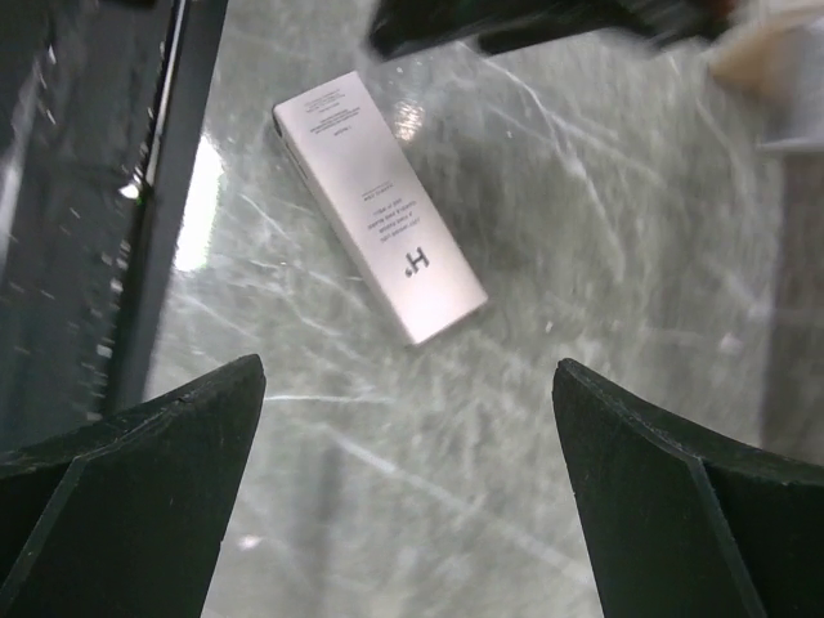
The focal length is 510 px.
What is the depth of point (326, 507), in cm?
32.1
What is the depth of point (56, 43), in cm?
29.5
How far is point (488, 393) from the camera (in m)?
0.353
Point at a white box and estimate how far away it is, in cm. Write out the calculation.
Location: (355, 170)
Edge pixels: (310, 91), (447, 326)
Size in pixels = √((447 − 310)² + (326 − 91)²) = 272 px
Actual size ≈ 16.3 cm
Depth = focal length × actual size ÷ size in pixels = 510 × 16.3 ÷ 272 = 30.6 cm
